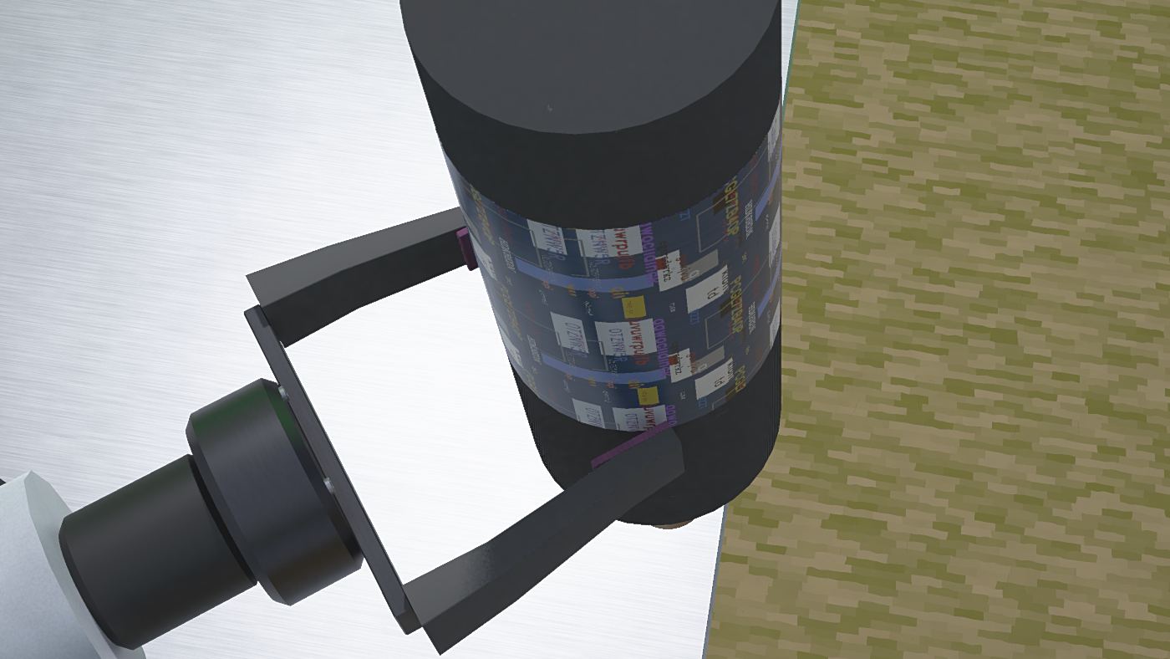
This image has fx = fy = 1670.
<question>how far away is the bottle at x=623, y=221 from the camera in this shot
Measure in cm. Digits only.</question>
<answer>39.3</answer>
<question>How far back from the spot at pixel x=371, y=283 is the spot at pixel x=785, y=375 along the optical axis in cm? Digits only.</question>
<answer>130.9</answer>
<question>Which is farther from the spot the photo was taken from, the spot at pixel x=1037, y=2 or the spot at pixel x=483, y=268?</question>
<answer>spot at pixel x=1037, y=2</answer>
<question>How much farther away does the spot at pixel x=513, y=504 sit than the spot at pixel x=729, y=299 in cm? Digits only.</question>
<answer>37.4</answer>
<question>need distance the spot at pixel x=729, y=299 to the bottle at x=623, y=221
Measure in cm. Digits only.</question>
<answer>6.5</answer>
